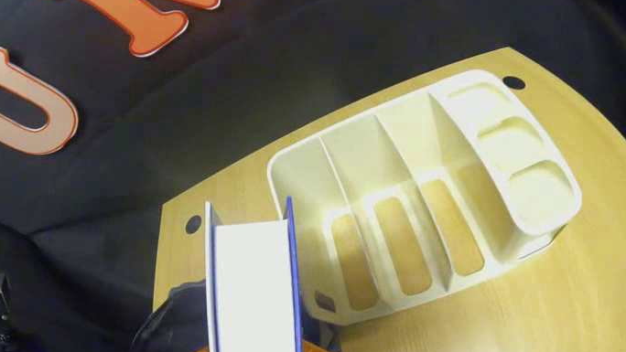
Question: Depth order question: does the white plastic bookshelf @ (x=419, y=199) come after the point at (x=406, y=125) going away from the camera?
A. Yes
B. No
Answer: A.

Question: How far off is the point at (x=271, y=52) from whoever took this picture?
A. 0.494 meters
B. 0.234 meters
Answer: A.

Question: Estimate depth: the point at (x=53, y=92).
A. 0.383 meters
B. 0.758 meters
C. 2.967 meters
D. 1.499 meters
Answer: A.

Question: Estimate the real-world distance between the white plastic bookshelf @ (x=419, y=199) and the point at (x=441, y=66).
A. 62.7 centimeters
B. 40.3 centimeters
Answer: B.

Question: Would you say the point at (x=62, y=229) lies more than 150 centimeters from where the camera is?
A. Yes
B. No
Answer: B.

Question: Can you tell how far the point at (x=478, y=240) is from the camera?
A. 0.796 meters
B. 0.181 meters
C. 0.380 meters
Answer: C.

